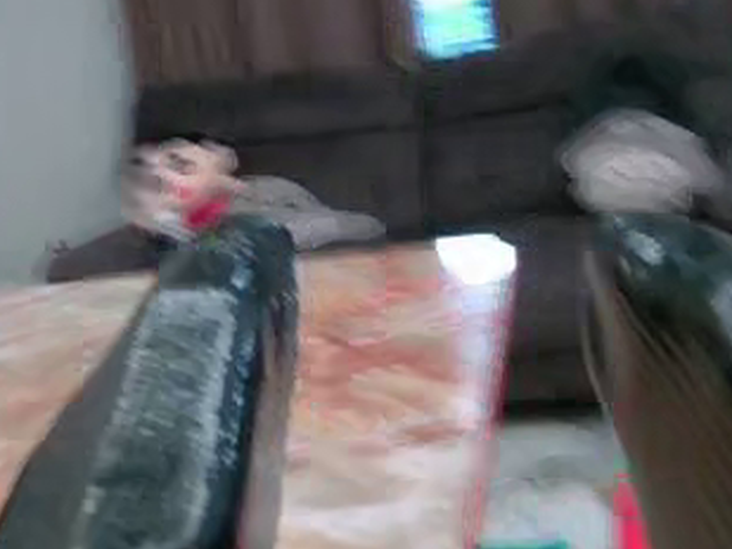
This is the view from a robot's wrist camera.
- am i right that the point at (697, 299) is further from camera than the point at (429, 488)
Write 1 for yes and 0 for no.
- 0
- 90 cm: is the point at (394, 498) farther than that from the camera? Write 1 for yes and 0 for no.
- 0
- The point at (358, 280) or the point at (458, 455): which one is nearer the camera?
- I'd say the point at (458, 455).
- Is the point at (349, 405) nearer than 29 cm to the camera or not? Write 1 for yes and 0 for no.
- 0
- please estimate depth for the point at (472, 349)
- The camera is 71.7 cm from the point at (472, 349).
